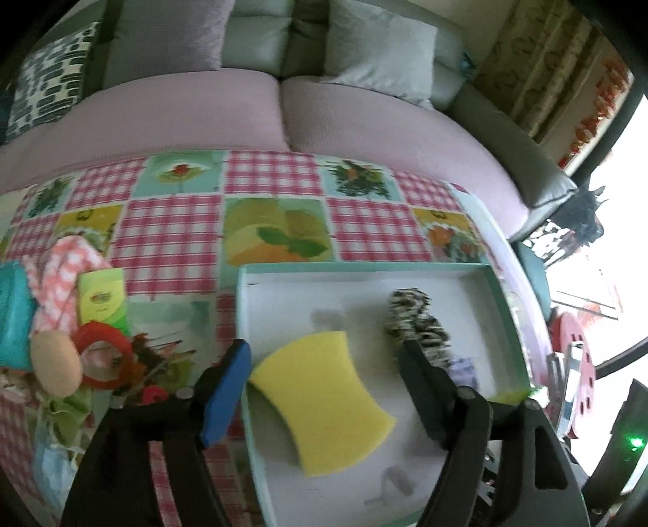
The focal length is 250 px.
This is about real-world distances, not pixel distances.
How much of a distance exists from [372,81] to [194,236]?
0.70m

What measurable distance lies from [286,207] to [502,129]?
954 mm

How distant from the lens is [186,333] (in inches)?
7.07

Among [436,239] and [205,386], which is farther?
[436,239]

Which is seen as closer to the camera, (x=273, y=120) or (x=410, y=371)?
(x=410, y=371)

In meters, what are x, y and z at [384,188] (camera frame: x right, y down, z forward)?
(0.089, -0.130, 0.335)

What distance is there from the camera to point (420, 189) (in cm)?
36.0

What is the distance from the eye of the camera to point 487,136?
677 mm

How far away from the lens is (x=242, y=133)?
1.144 feet

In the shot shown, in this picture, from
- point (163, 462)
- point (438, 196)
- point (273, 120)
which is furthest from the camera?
point (273, 120)

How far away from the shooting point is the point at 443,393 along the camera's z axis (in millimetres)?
74

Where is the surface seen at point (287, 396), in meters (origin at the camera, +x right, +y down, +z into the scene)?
(-0.023, 0.076, 0.148)

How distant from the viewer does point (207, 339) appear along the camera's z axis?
0.18 metres

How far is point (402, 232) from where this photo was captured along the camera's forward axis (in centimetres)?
29.8

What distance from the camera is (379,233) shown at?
0.942 ft

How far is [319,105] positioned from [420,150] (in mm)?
250

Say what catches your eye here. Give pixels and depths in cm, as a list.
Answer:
- yellow sponge (324, 405): 15.0 cm

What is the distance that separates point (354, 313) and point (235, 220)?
0.15 m
